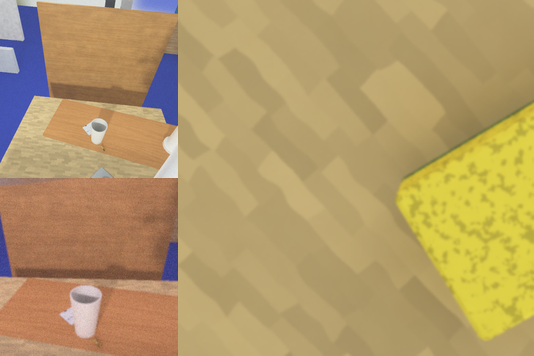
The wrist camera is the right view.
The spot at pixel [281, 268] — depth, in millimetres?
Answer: 390 mm
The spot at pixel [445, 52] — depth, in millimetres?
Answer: 366 mm
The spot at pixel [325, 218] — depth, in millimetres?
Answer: 384 mm
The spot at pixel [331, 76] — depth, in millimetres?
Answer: 373 mm
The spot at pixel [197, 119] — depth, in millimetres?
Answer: 383 mm
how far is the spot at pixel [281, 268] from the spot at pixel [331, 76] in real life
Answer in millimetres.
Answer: 82 mm
